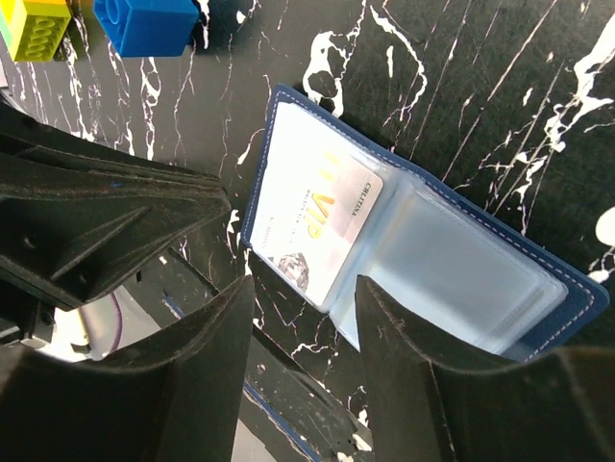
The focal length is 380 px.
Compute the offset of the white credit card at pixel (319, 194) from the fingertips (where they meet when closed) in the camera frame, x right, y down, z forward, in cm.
[0.7, -3.9, 3.1]
